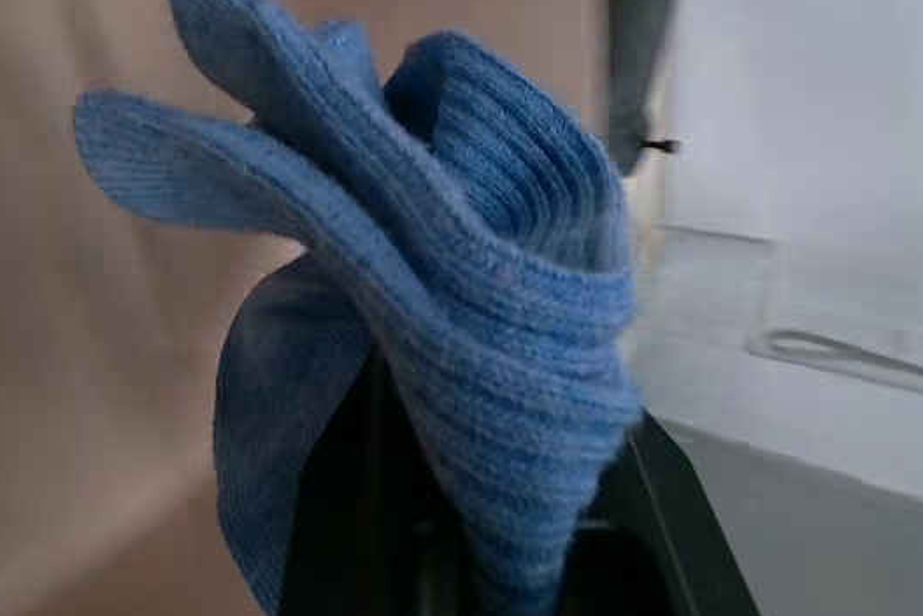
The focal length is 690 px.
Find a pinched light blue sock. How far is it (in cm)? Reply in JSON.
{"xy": [453, 206], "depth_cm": 5.8}
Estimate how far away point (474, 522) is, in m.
0.057
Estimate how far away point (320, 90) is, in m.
0.063
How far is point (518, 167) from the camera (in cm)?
8.0
